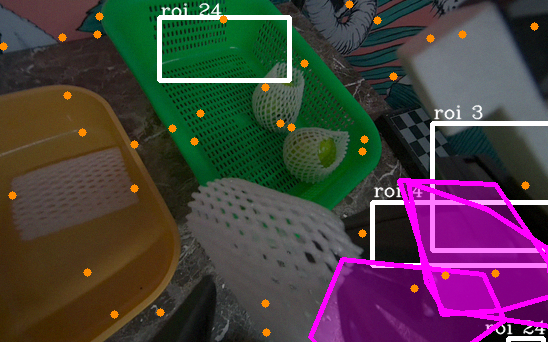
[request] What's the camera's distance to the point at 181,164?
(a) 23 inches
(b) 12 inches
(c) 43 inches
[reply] b
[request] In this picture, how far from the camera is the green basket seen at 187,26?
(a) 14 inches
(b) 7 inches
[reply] a
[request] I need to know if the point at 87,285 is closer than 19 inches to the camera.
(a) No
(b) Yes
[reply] b
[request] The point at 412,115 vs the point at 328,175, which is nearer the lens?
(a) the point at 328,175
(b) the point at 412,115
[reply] a
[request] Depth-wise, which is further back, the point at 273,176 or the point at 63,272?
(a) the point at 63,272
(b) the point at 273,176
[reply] b
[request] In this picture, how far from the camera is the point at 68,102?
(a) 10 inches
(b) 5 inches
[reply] a
